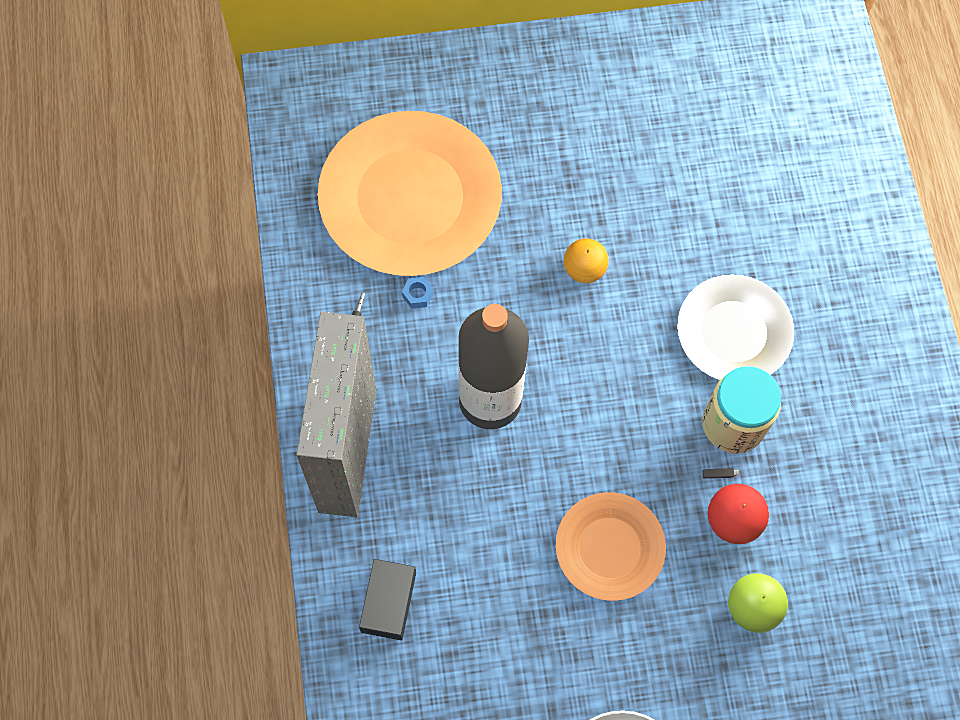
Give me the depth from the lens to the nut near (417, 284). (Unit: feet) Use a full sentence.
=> The nut near (417, 284) is at a depth of 6.7 feet.
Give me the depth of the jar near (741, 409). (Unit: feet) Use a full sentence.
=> The jar near (741, 409) is at a depth of 6.2 feet.
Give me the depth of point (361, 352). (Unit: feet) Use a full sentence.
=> Point (361, 352) is at a depth of 5.8 feet.
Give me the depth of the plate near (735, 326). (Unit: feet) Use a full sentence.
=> The plate near (735, 326) is at a depth of 6.7 feet.
